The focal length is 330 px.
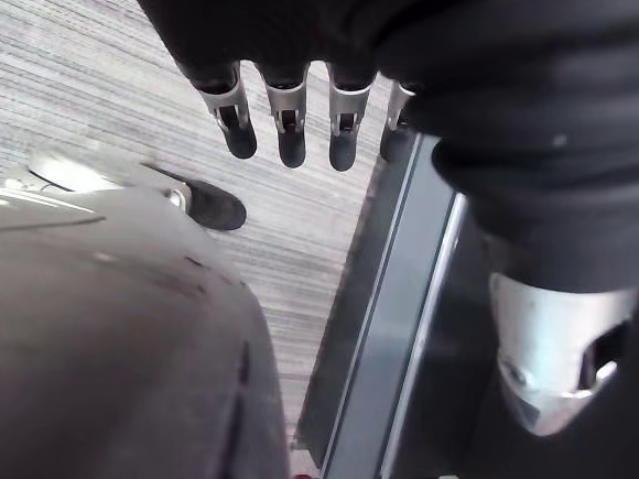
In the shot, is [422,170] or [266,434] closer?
[266,434]

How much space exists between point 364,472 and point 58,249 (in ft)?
2.019

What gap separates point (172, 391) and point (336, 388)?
538mm

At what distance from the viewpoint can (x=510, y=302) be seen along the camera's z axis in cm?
7.6

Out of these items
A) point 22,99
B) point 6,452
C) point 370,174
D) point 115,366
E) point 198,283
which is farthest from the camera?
point 370,174

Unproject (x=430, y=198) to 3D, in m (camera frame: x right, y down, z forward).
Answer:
(0.186, -0.068, 0.553)

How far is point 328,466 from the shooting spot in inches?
20.87

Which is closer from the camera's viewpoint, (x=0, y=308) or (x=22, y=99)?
(x=0, y=308)

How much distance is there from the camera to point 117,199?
0.214 m

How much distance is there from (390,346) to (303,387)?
8.41 inches

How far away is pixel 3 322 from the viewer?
0.221 ft

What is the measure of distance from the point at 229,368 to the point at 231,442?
0.020 m

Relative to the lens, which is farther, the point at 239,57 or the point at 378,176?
the point at 378,176

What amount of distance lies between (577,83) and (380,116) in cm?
66.3

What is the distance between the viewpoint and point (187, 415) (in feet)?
0.233

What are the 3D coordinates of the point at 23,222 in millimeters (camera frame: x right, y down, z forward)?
(-95, -5, 109)

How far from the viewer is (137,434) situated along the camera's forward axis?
0.205 ft

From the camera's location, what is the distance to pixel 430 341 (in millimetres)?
578

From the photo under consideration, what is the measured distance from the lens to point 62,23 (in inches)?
18.51

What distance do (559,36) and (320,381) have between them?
658 millimetres

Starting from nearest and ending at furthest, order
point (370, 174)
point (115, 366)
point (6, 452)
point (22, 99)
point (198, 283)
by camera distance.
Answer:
point (6, 452), point (115, 366), point (198, 283), point (22, 99), point (370, 174)

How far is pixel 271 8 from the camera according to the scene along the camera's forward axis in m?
0.068

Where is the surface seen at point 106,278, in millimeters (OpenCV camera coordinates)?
(-58, 11, 93)
